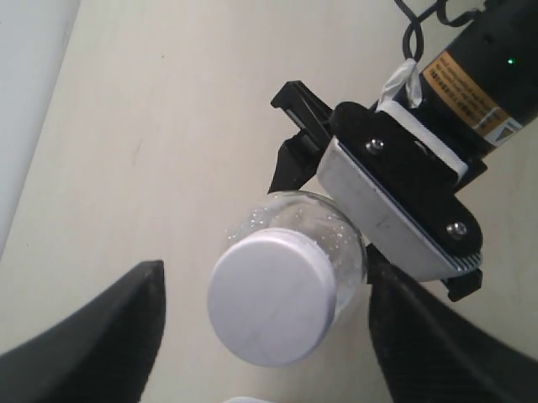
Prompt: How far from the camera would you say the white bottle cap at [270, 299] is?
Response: Roughly 5.2 inches.

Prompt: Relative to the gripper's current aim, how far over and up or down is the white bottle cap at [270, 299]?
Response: Left by 0.0 inches / down by 0.4 inches.

